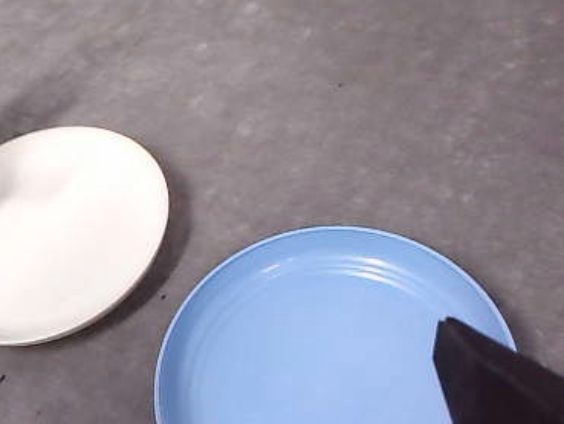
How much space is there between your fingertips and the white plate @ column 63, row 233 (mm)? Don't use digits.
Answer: four hundred thirty-six millimetres
